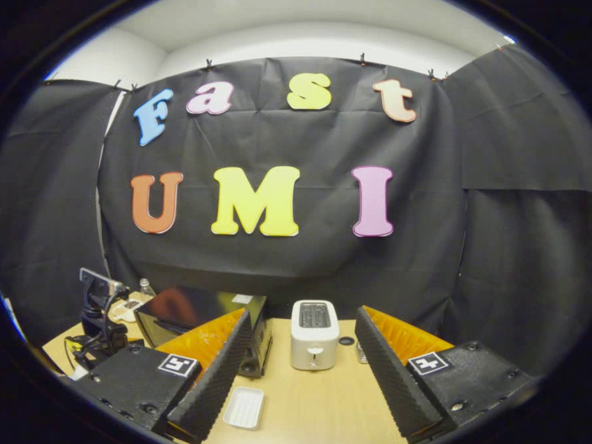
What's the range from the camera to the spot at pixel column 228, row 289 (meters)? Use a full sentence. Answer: The estimated depth of the spot at pixel column 228, row 289 from the camera is 0.82m.
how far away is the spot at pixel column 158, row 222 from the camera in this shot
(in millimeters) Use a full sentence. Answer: Looking through the camera, the spot at pixel column 158, row 222 is about 832mm away.
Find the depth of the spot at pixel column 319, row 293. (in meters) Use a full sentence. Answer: The depth of the spot at pixel column 319, row 293 is 0.80m.
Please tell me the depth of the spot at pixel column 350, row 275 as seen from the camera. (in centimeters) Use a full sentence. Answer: The spot at pixel column 350, row 275 has a depth from the camera of 80cm.
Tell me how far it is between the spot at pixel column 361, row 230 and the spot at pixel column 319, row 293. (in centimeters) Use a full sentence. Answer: The spot at pixel column 361, row 230 and the spot at pixel column 319, row 293 are 33cm apart.
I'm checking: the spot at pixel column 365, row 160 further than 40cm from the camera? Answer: yes
